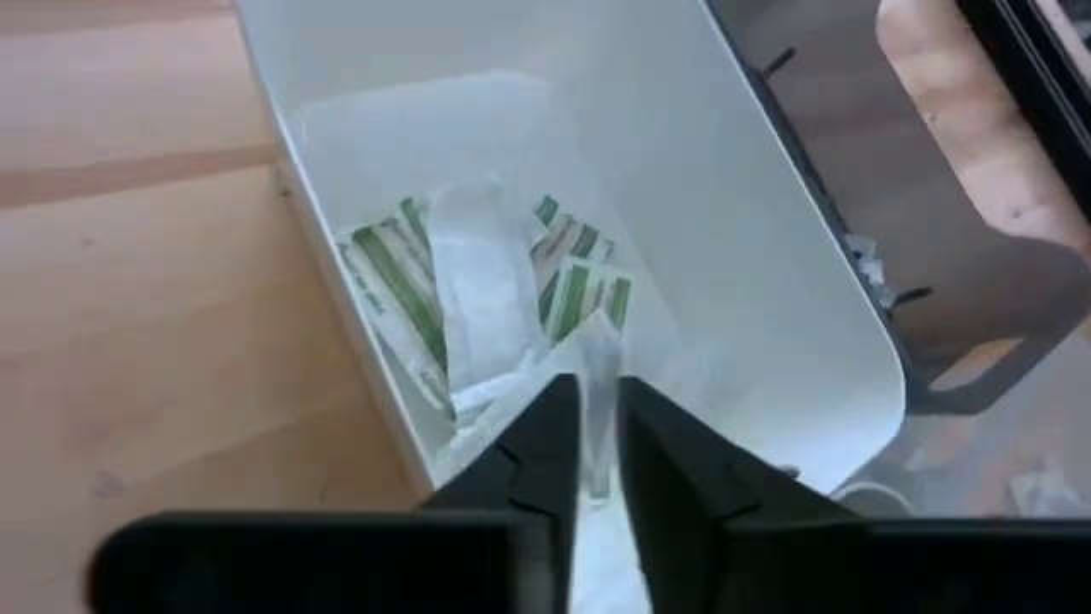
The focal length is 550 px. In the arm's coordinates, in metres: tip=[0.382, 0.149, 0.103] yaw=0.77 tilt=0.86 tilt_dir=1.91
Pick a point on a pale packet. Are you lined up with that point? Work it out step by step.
Pale packet: pixel (594, 396)
Where the gripper would land, going straight down: (459, 468)
Offset right in the image ≈ 0.045 m
Offset up in the image ≈ 0.026 m
Image right, in the arm's axes = (cos(yaw), sin(yaw)) = (cos(0.77), sin(0.77)) = (0.718, 0.696)
Image up, in the arm's axes = (-sin(yaw), cos(yaw)) = (-0.696, 0.718)
Move = offset right × image right + offset up × image up = 0.045 × (0.718, 0.696) + 0.026 × (-0.696, 0.718) = (0.014, 0.050) m
New position = tip + move = (0.382, 0.149) + (0.014, 0.050) = (0.396, 0.199) m
Distance to move = √(0.014² + 0.050²) = 0.052 m
Lined up (within 0.02 m)? 0.052 ≥ 0.02, so no
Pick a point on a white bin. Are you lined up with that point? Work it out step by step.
White bin: pixel (749, 256)
Where the gripper would land, going straight down: (459, 468)
Offset right in the image ≈ 0.081 m
Offset up in the image ≈ 0.069 m
Image right, in the arm's axes = (cos(yaw), sin(yaw)) = (cos(0.77), sin(0.77)) = (0.718, 0.696)
Image up, in the arm's axes = (-sin(yaw), cos(yaw)) = (-0.696, 0.718)
Move = offset right × image right + offset up × image up = 0.081 × (0.718, 0.696) + 0.069 × (-0.696, 0.718) = (0.010, 0.106) m
New position = tip + move = (0.382, 0.149) + (0.010, 0.106) = (0.392, 0.255) m
Distance to move = √(0.010² + 0.106²) = 0.106 m
Lined up (within 0.02 m)? 0.106 ≥ 0.02, so no
